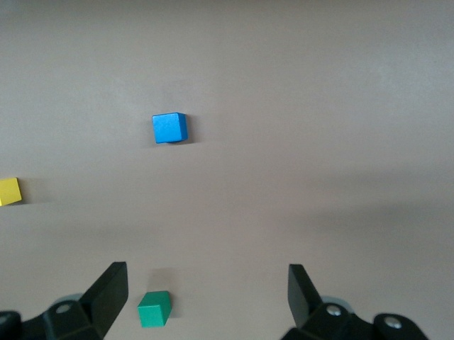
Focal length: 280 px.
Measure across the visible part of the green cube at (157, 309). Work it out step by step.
Physical size ≈ 7.1 cm
Edges: (137, 309), (171, 309)
Apparent size = 171 − 137 = 34 px
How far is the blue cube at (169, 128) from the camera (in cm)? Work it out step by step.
Physical size ≈ 6.3 cm
Edges: (153, 130), (187, 126)
Apparent size = √((187 − 153)² + (130 − 126)²) = 34 px
Depth = focal length × physical size / apparent size = 280 × 6.3 / 34 = 51.9 cm
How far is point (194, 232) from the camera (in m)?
0.56
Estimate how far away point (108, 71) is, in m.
0.52
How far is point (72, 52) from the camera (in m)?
0.52
